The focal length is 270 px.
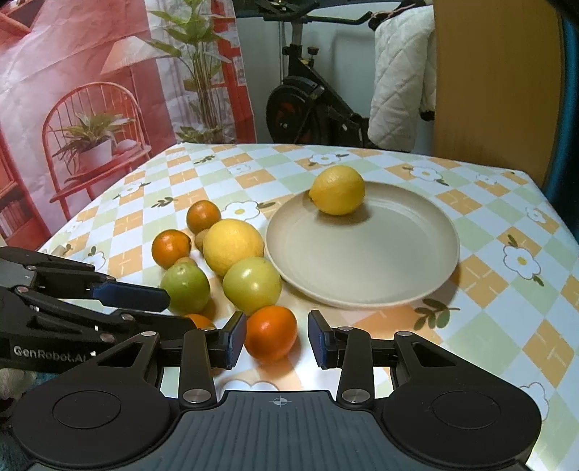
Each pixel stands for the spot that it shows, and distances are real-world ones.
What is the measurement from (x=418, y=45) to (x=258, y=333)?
810 mm

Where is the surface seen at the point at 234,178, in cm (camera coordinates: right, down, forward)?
(-7.5, -12.6, 43.8)

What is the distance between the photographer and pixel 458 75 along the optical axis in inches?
15.46

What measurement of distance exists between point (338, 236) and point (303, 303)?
92 mm

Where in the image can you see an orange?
(271, 333)

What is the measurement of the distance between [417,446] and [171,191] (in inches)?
18.94

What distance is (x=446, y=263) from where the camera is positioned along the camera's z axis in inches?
8.28

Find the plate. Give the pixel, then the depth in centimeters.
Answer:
(427, 268), 22.4 centimeters

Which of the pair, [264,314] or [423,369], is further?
[264,314]

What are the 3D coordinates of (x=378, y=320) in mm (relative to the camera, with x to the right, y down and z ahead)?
(81, 54, 204)

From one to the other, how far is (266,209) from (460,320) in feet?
0.861

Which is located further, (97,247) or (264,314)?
(97,247)

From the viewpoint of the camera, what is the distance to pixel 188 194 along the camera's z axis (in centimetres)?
41.9

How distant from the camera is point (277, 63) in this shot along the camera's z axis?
1365 millimetres

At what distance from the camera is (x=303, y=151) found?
496 millimetres

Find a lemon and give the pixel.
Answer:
(337, 190)

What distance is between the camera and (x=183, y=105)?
3.047ft

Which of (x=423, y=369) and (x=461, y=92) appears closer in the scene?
(x=423, y=369)

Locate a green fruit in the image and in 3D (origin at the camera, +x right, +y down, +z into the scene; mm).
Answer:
(185,283), at (-76, 24, 212)

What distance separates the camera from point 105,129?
774mm

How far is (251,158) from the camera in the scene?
0.498 meters
